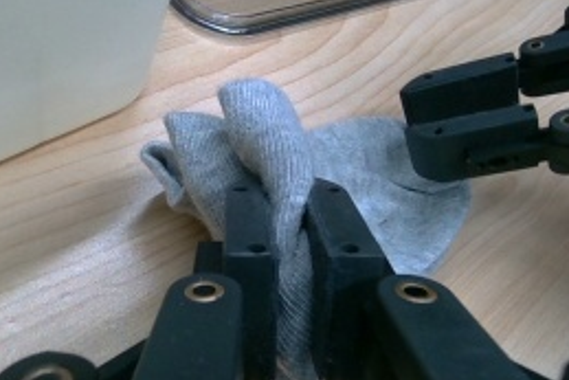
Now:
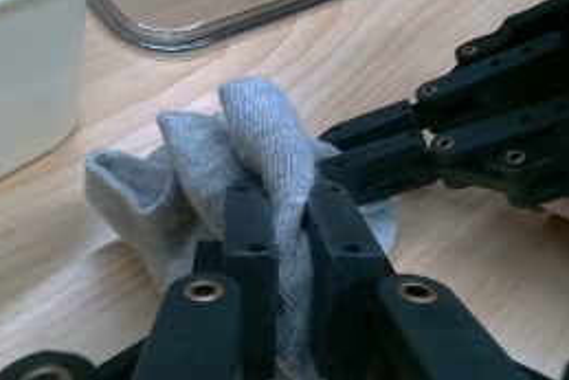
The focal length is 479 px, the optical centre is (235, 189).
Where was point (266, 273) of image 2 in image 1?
on the gripper
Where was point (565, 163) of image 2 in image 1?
moved
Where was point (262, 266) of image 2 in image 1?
on the gripper
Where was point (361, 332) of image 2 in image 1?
on the gripper
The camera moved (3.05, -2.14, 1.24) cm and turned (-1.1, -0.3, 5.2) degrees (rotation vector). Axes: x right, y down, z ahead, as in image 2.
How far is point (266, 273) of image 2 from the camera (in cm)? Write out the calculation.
In image 1: it moves with the camera, so can't triangulate
Depth ≈ 8.6 cm
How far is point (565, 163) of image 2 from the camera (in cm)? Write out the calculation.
In image 1: it moved, so can't triangulate
Depth ≈ 17.8 cm
